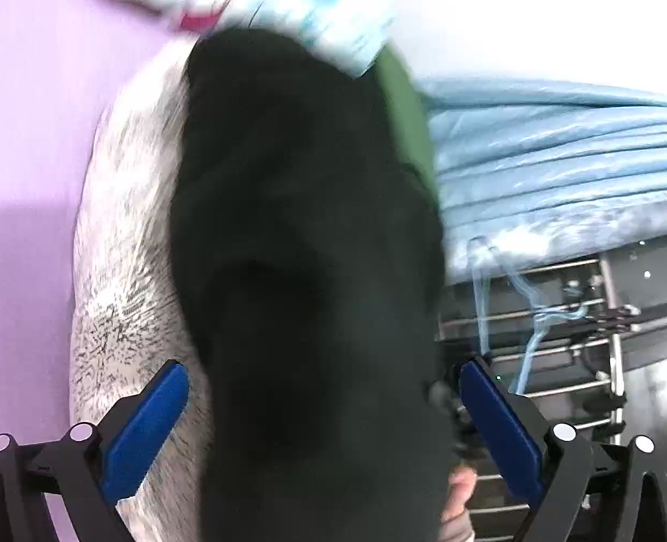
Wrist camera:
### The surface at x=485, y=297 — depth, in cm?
101.4 cm.

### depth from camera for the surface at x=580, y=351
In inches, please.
34.6 in.

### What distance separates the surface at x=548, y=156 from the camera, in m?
0.829 m.

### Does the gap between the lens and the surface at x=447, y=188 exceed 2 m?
No.

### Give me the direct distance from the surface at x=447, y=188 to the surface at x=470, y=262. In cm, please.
23.3 cm.

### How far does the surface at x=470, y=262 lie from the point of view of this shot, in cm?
88.4 cm.

